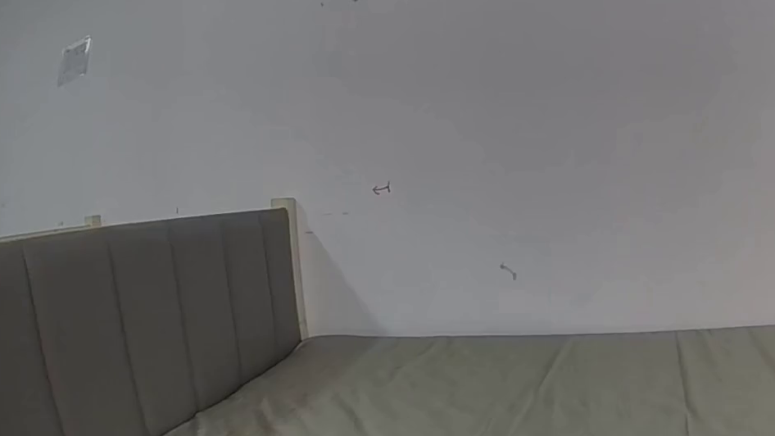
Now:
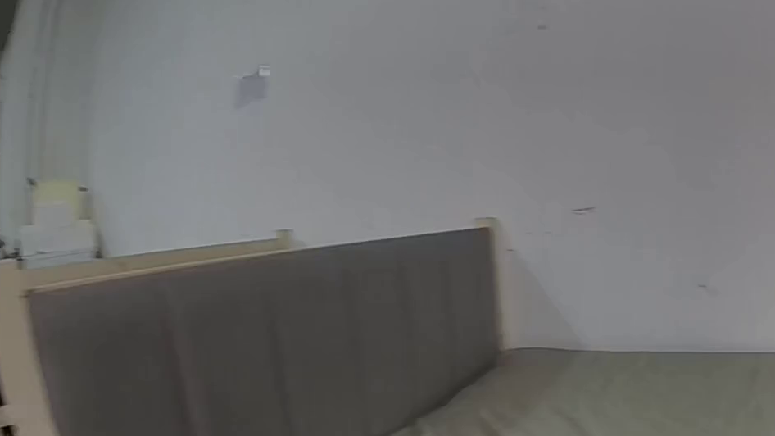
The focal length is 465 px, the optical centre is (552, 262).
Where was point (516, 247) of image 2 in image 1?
[314, 229]
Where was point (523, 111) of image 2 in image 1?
[325, 87]
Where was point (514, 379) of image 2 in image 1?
[304, 368]
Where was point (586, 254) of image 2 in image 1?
[384, 236]
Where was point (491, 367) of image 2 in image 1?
[286, 356]
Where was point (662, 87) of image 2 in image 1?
[466, 62]
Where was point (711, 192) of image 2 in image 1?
[511, 170]
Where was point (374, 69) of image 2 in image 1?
[187, 42]
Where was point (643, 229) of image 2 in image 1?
[441, 209]
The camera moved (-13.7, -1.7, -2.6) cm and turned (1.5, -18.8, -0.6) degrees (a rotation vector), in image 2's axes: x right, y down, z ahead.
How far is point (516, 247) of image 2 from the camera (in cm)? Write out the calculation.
Same point in image 1: (314, 229)
Lens distortion: too large to triangulate
Depth by eye ≈ 134.4 cm
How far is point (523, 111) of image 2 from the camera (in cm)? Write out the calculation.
Same point in image 1: (325, 87)
Lens distortion: too large to triangulate
Depth by eye ≈ 128.8 cm
